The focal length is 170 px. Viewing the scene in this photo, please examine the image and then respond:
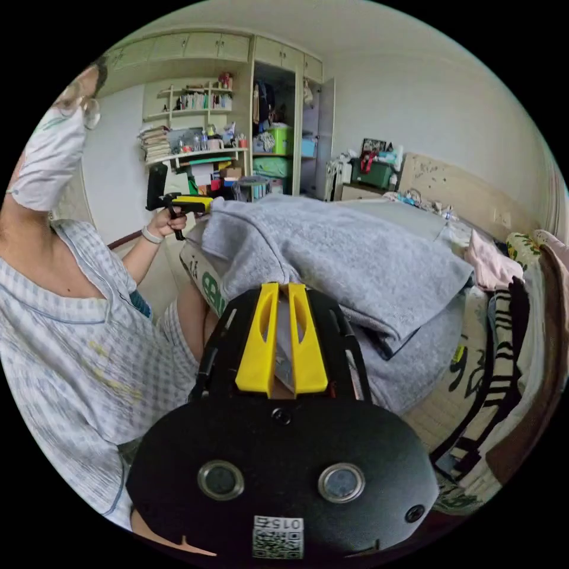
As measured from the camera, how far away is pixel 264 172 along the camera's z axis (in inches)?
86.18

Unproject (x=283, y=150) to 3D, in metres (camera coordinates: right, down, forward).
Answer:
(0.009, -2.139, 2.118)

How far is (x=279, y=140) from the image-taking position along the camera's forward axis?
6.471 ft

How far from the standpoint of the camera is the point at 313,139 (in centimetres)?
224.4

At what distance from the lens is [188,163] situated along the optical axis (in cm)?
149.4

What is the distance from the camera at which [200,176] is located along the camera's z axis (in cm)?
185.2

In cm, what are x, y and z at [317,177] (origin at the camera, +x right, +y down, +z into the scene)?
(64.8, -204.4, 271.9)

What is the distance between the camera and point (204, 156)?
64.35 inches

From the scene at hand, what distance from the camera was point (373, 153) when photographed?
160.2cm

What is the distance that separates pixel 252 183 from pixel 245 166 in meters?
0.64

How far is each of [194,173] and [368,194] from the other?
7.528ft

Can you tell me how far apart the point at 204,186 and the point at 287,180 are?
1.37 metres

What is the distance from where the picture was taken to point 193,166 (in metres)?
1.71

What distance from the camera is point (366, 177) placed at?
71.98 inches

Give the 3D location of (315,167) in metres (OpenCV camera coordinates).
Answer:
(0.616, -2.241, 2.654)
